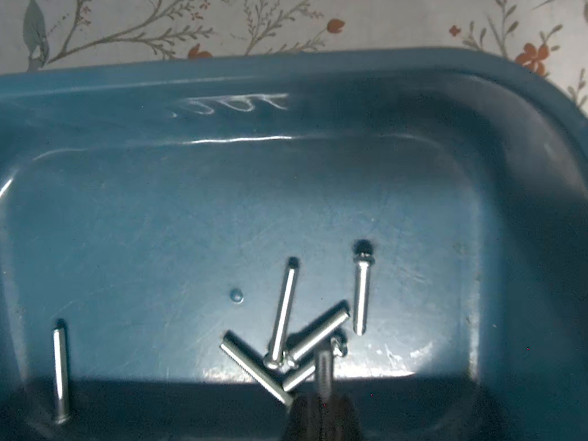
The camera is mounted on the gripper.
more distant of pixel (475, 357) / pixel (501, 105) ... pixel (475, 357)
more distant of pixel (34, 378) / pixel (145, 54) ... pixel (34, 378)
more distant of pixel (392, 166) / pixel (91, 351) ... pixel (91, 351)
